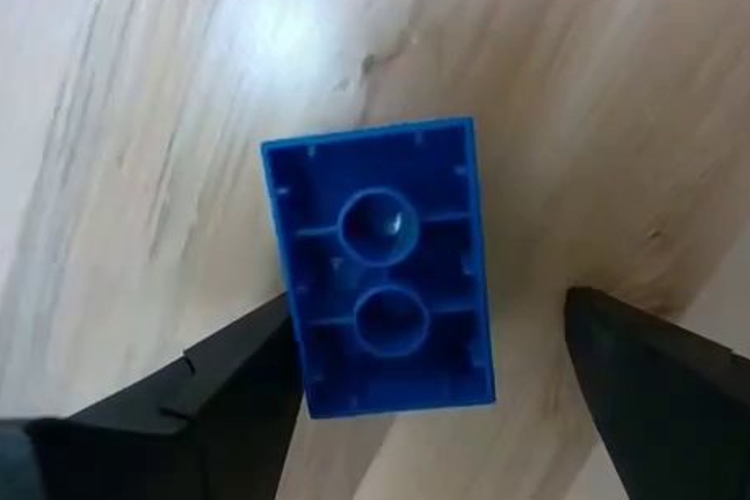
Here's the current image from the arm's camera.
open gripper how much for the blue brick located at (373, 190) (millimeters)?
31 millimeters
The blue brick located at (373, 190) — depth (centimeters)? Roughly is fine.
8 centimeters
